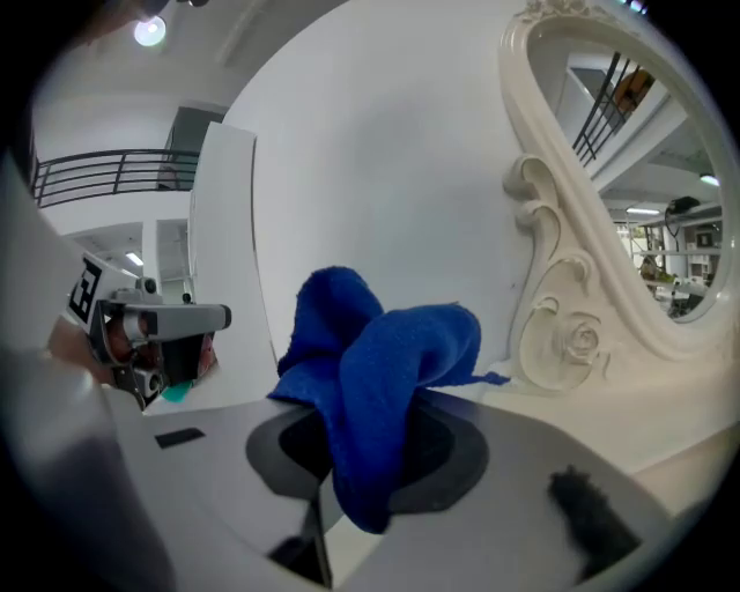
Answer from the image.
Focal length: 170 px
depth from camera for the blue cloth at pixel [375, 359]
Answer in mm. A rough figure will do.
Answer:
That's 70 mm.
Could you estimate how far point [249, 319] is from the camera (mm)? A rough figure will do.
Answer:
That's 658 mm.
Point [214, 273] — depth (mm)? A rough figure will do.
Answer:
539 mm or so.
